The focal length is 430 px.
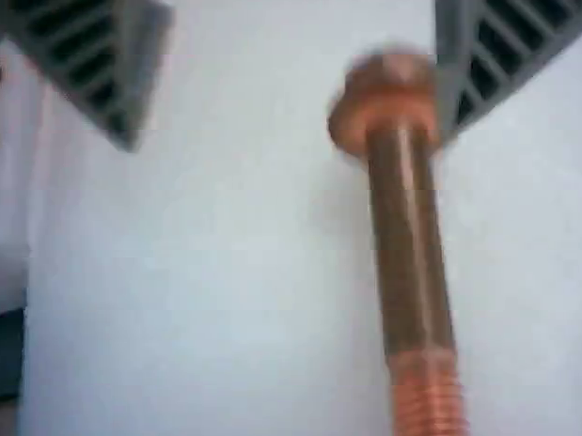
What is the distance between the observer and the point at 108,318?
18.2 cm

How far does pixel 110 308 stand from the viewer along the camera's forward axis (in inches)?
7.07

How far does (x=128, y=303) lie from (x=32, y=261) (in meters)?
0.041

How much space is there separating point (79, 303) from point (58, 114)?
0.081 metres

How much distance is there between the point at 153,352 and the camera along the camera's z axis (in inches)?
7.49

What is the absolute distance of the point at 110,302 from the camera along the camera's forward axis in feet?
0.584

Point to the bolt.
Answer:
(405,277)

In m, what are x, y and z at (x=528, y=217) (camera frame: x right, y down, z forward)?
(0.082, 0.000, 0.150)

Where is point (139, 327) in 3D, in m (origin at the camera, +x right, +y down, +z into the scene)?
(-0.065, 0.047, 0.184)

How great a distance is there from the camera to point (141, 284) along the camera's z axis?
0.173 metres

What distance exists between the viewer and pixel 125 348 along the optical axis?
0.190 metres

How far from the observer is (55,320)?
184mm

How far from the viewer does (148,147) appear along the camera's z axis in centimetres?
14.7

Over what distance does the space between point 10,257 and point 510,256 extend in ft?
0.625

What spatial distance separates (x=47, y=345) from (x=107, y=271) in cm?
5.4
